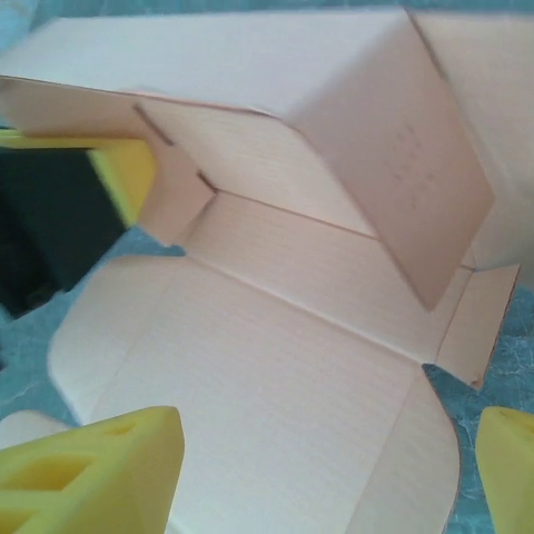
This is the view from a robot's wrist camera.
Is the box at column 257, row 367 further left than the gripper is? Yes
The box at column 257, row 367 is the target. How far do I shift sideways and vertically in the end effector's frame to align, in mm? Left 30 millimetres and down 48 millimetres
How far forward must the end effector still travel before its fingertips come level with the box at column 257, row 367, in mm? Approximately 78 millimetres
